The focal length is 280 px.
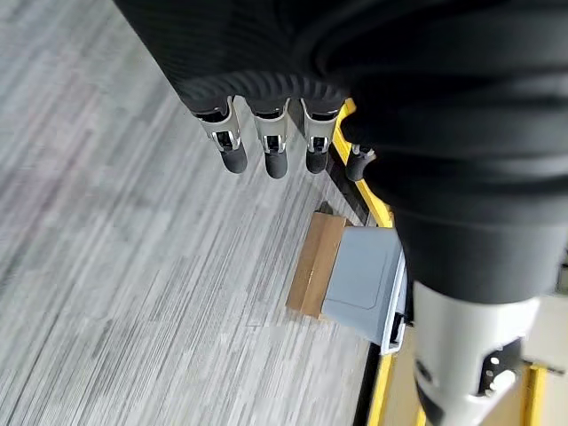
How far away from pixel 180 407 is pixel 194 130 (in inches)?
23.71

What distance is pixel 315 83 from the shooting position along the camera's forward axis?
83mm

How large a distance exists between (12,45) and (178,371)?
1.997ft

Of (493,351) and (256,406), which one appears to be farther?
(256,406)

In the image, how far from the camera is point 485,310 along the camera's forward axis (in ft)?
0.200

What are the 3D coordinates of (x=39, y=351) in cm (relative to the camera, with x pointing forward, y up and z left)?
(40.6, -17.9, 36.8)

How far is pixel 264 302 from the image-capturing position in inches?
31.45

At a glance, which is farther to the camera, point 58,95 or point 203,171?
point 203,171

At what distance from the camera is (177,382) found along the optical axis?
608mm

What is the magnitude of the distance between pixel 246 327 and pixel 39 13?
70.9cm

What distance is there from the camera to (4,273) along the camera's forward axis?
36.3 cm

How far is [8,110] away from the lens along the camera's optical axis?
341mm

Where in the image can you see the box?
(365, 275)

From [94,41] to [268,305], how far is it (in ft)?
2.254

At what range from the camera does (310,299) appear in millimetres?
874

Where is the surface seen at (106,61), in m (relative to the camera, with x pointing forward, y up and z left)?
(0.415, 0.250, 0.275)

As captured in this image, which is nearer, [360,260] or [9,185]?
[9,185]

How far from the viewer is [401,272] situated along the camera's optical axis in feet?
2.425
